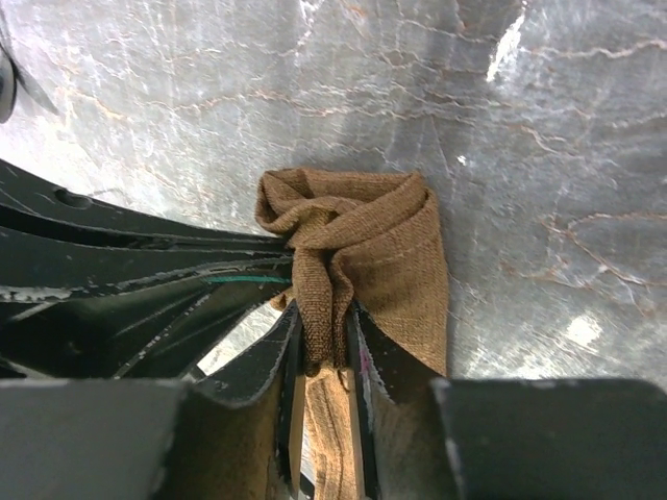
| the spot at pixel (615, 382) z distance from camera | 1.4 inches |
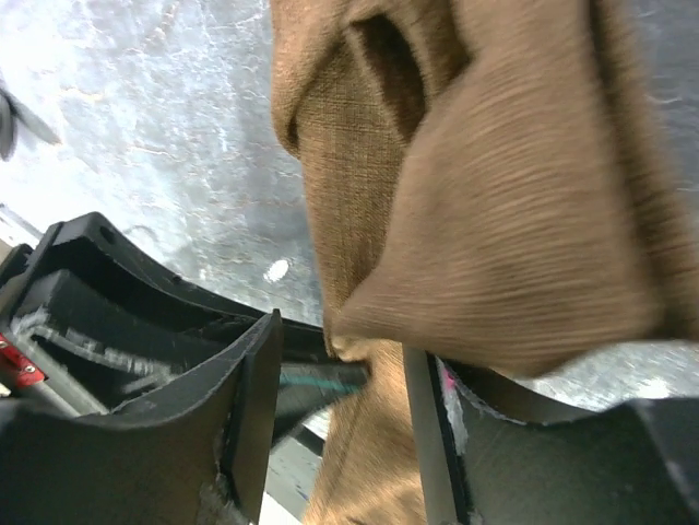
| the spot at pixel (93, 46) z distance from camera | 9.0 inches |
